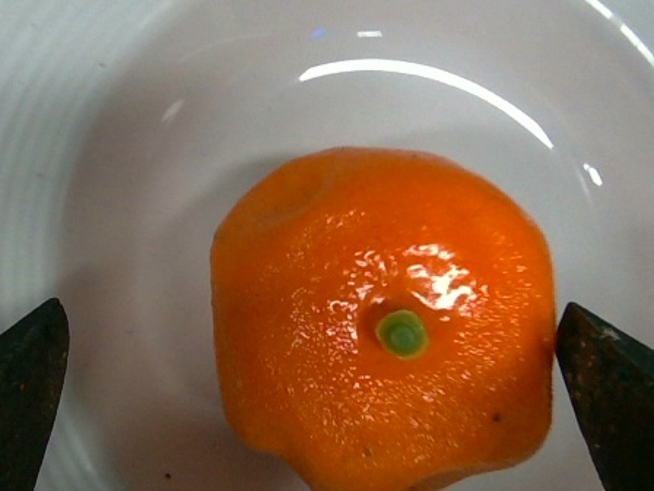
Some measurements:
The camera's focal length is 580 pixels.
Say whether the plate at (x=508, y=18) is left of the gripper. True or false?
False
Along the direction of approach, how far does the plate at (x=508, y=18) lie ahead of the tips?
3.3 in
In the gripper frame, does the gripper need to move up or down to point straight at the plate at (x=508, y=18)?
Up
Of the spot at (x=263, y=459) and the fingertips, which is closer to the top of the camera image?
The fingertips
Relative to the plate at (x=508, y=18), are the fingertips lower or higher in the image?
Lower
